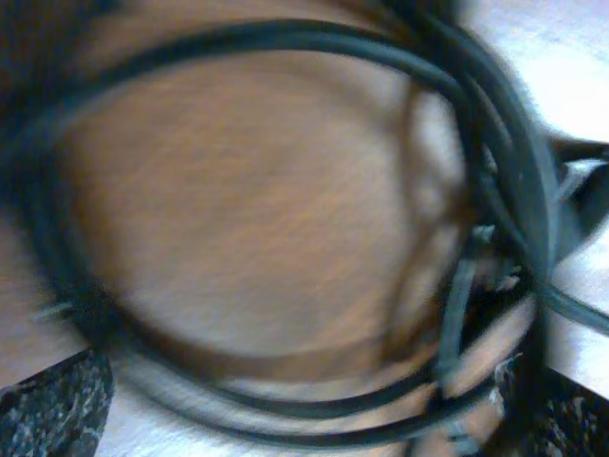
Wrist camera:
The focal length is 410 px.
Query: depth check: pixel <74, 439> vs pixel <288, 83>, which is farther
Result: pixel <288, 83>
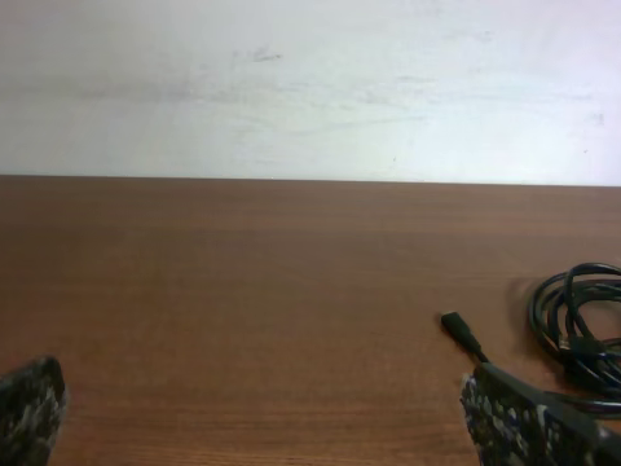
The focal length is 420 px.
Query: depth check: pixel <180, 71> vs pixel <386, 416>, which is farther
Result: pixel <180, 71>
